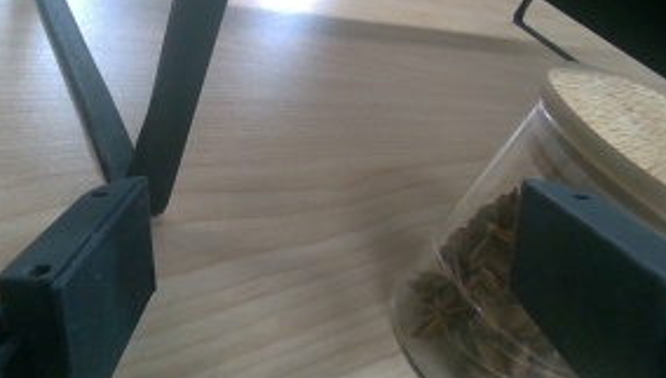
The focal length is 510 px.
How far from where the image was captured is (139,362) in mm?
121

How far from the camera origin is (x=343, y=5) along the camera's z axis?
37.0cm

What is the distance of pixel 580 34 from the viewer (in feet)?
2.000

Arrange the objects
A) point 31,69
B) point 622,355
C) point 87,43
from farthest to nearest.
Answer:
point 87,43 → point 31,69 → point 622,355

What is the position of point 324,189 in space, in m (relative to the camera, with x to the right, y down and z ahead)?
(-0.004, 0.000, 0.201)

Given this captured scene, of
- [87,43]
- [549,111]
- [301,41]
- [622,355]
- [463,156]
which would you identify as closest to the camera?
[622,355]

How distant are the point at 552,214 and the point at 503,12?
1.671 ft

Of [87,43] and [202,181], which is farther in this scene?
[87,43]

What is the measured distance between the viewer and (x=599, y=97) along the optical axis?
0.414 ft

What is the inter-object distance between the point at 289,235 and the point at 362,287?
30 millimetres

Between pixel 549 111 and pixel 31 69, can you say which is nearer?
pixel 549 111

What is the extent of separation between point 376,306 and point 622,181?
0.281 feet

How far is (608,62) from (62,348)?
1.998 feet

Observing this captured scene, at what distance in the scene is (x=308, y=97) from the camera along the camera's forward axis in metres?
0.250

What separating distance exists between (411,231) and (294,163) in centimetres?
5.4

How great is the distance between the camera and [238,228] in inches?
6.55

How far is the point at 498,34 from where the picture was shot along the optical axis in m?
0.473

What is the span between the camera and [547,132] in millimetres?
120

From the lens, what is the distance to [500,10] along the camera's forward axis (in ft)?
1.813

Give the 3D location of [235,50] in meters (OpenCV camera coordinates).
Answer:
(-0.050, -0.071, 0.256)

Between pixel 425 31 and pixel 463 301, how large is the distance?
0.303 meters

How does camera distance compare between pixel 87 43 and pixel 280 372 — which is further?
pixel 87 43

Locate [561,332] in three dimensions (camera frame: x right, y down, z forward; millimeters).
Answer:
(38, 24, 90)
